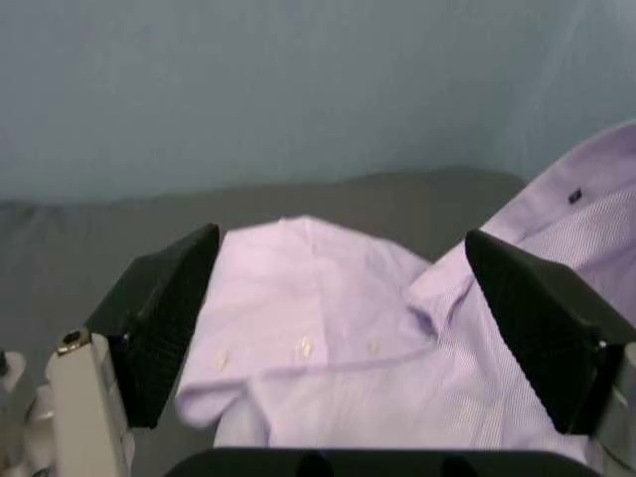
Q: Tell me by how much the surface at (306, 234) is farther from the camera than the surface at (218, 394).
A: ~79 mm.
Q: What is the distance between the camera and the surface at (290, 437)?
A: ~244 mm.
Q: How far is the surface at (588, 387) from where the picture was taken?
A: ~76 mm.
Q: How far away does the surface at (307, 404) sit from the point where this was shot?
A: ~264 mm.
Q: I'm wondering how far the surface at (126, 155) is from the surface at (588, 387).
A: ~586 mm.
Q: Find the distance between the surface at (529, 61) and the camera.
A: ~634 mm.
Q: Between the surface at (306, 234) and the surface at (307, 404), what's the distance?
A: ~150 mm.
